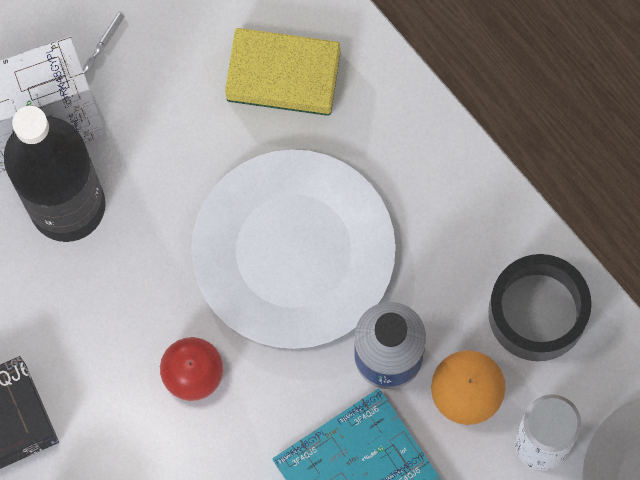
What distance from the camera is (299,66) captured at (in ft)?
8.19

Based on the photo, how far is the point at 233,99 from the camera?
2.51 m

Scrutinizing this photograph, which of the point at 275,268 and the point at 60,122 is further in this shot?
the point at 275,268

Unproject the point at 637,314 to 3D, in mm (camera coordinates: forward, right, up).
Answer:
(2469, 310, -73)

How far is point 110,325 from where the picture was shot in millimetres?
2473

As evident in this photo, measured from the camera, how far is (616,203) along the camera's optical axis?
317.2 centimetres

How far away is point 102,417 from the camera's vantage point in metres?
2.45

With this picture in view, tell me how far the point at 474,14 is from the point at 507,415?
2.972ft

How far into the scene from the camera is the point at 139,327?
97.32 inches

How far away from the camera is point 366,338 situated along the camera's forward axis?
2.36 meters

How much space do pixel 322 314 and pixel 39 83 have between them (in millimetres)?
358

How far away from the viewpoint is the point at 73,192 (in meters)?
2.33

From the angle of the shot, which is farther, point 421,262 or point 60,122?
point 421,262

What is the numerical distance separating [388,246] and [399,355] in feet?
0.52

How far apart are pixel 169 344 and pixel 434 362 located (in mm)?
259

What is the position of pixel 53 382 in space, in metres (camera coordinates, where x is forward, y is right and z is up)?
(2.461, -0.259, -0.139)

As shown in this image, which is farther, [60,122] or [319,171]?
[319,171]

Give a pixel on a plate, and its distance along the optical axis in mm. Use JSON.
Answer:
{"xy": [293, 248], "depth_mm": 2484}
